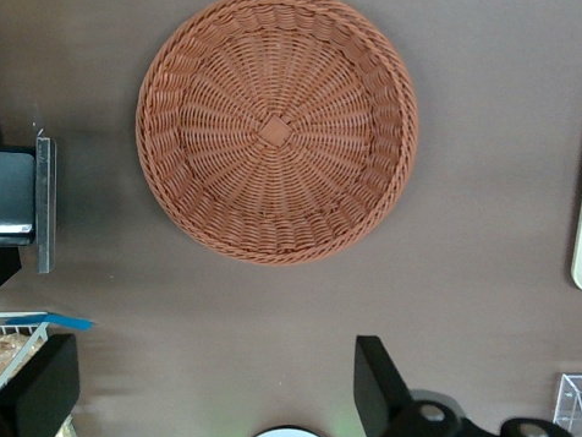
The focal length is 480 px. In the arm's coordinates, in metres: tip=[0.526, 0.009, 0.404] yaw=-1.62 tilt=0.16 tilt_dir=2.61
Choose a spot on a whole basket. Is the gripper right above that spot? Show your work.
Whole basket: pixel (276, 125)
Spot straight below the gripper: (268, 131)
Gap right in the image ≈ 0.009 m
Gap up in the image ≈ 0.007 m
Image right, in the arm's axes = (cos(yaw), sin(yaw)) = (cos(-1.62), sin(-1.62)) = (-0.049, -0.999)
Image up, in the arm's axes = (-sin(yaw), cos(yaw)) = (0.999, -0.049)
Move = gap right × image right + gap up × image up = 0.009 × (-0.049, -0.999) + 0.007 × (0.999, -0.049) = (0.007, -0.009) m
Target = tip + move = (0.526, 0.009) + (0.007, -0.009) = (0.533, 0.000) m
Distance to move = √(0.007² + (-0.009)²) = 0.011 m
Lined up (within 0.02 m)? 0.011 < 0.02, so yes
